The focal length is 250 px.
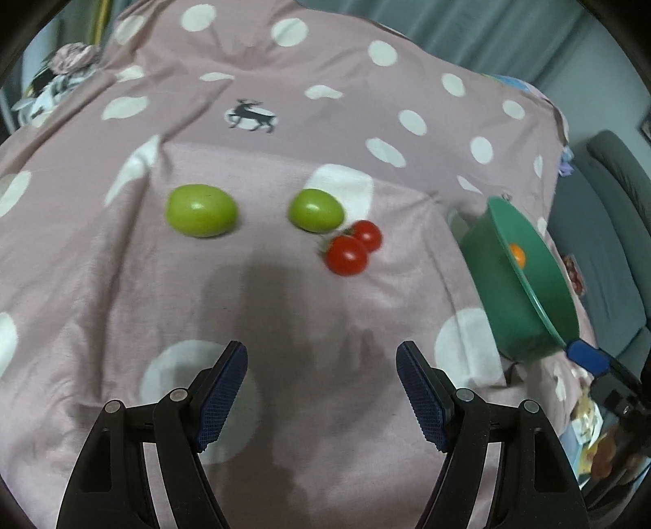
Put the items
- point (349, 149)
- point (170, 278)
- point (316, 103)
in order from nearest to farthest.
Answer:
point (170, 278) < point (349, 149) < point (316, 103)

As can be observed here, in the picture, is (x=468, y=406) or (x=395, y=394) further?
(x=395, y=394)

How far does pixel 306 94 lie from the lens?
360mm

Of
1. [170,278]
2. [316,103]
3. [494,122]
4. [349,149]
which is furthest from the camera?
[494,122]

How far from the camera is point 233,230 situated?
174mm

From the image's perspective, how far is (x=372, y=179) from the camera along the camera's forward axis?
8.86 inches

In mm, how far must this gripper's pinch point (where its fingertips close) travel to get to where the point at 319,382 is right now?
30

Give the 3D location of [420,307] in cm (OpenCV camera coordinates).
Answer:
(8.1, 2.5, 19.7)

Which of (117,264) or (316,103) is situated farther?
(316,103)

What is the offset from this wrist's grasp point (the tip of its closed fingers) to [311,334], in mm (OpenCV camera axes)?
(-8, 1, 26)

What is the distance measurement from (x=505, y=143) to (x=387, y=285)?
1.946ft

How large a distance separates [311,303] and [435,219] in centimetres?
16.0

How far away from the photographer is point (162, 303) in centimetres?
12.8

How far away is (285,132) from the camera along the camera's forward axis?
263 millimetres

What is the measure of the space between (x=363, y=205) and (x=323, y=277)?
0.302 ft

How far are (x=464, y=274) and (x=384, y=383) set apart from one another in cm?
12.3

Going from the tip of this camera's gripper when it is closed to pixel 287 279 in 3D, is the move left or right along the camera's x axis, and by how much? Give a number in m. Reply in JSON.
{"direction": "left", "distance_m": 0.025}

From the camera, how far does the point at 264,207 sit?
0.631 feet

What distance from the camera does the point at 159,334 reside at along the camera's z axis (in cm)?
11.9

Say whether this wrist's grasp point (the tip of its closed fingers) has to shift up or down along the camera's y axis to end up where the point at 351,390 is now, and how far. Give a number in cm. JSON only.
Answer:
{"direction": "down", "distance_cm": 3.5}

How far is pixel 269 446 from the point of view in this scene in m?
0.112

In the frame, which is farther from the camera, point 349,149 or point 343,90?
point 343,90

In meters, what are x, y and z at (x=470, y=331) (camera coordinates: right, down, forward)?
(0.121, 0.044, 0.179)

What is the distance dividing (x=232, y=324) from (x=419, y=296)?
14.9cm

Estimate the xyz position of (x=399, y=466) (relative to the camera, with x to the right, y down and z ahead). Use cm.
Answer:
(5.0, 12.3, 12.5)

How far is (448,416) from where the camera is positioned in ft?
0.210

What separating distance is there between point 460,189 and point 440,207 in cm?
19.2
